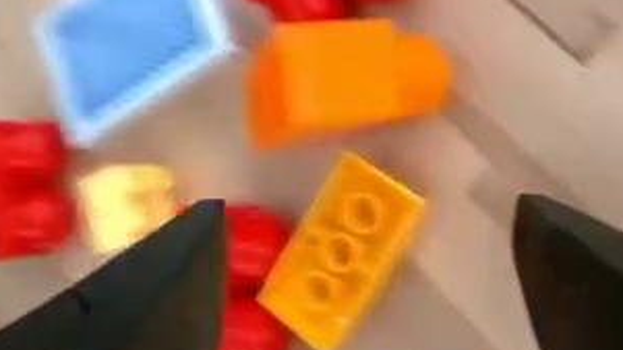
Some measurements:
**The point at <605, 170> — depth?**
Depth: 0.213 metres.

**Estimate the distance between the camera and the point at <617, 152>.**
Somewhere near 0.211 metres.

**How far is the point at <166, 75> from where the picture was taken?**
I'd say 0.270 metres.

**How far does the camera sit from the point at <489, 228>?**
Close to 0.231 metres.

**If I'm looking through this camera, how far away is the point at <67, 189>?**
That's 0.321 metres.

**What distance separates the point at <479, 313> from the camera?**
Roughly 0.234 metres.

